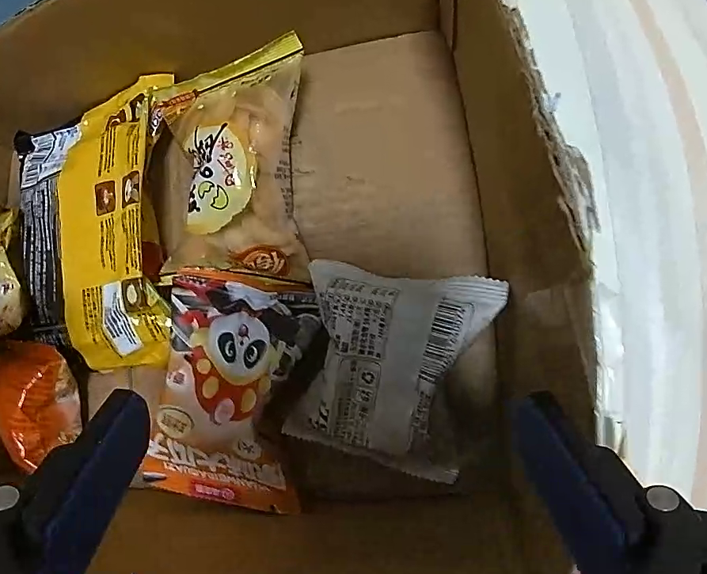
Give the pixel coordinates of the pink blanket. pink blanket not visible
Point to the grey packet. (398,364)
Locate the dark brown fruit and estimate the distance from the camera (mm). not in the image
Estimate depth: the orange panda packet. ~209mm
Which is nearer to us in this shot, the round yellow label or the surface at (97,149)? the round yellow label
